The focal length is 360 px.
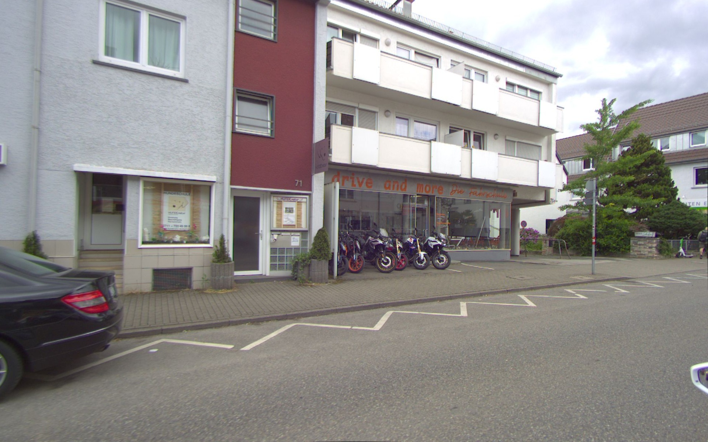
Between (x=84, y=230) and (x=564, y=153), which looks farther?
(x=564, y=153)

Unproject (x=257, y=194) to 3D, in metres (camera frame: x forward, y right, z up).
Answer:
(9.42, -2.58, 0.73)

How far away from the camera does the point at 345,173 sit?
13.1 meters

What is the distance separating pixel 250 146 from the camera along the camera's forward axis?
8930 mm

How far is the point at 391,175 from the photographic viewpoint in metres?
14.1

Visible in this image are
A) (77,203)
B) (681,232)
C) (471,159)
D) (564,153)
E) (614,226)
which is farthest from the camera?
(564,153)

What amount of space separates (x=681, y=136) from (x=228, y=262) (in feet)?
117

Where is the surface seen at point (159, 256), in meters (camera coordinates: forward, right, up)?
(7.81, -4.25, -0.67)

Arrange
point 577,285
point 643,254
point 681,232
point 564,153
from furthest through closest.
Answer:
point 564,153
point 681,232
point 643,254
point 577,285

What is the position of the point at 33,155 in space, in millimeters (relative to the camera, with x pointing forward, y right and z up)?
(6806, -6053, 1224)

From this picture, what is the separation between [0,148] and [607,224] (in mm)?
25686

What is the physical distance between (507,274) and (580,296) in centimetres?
272

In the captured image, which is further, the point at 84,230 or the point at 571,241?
the point at 571,241

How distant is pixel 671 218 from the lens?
22.1 metres

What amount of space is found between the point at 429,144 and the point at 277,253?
7255 millimetres

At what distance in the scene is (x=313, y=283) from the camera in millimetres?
8566

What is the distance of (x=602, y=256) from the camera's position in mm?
17549

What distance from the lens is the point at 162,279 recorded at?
7986 millimetres

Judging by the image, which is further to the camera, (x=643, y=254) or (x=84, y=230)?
(x=643, y=254)

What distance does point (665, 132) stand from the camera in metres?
29.3

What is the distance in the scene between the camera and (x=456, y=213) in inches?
800

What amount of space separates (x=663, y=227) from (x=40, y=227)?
29615 millimetres

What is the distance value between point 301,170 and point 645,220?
24.1 metres
